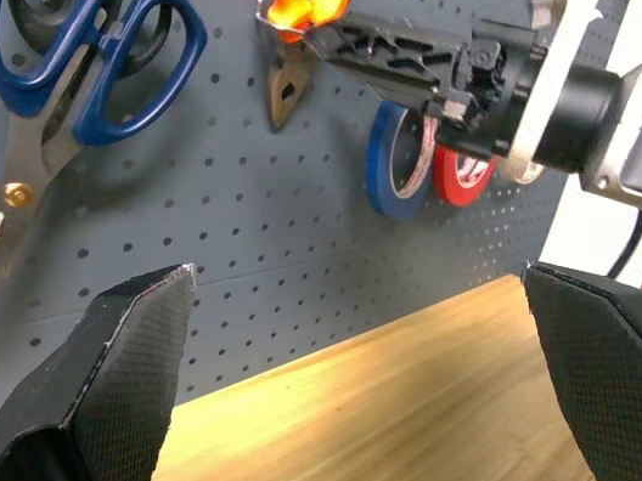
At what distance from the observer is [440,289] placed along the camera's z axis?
1.867ft

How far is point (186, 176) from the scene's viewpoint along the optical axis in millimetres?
279

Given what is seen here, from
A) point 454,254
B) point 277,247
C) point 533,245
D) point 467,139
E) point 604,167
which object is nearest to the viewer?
point 604,167

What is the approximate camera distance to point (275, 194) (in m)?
0.334

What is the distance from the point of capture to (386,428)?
381mm

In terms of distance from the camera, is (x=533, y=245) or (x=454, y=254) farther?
(x=533, y=245)

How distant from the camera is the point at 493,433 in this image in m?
0.403

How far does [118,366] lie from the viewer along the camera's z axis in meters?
0.069

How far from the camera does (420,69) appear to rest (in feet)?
0.661

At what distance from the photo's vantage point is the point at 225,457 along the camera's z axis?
0.324m

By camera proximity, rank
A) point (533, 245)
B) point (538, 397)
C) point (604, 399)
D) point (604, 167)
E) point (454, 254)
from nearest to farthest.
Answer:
point (604, 399) → point (604, 167) → point (538, 397) → point (454, 254) → point (533, 245)

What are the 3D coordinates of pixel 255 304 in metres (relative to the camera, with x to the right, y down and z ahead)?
(-0.052, 0.050, 0.376)

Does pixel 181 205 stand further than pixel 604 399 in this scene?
Yes

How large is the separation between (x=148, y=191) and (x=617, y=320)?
0.241 m

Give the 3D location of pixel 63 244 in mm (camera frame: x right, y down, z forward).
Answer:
(-133, 2, 244)

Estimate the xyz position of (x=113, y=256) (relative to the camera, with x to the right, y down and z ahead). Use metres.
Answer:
(-0.117, 0.009, 0.267)

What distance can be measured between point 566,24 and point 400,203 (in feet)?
0.771

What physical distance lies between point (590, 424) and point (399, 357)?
39.1 centimetres

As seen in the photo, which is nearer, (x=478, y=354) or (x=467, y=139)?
(x=467, y=139)

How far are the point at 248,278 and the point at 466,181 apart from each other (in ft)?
0.777

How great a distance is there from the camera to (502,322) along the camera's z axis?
0.554m

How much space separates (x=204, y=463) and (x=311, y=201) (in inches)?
7.77

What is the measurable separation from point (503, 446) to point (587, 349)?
36.0 cm
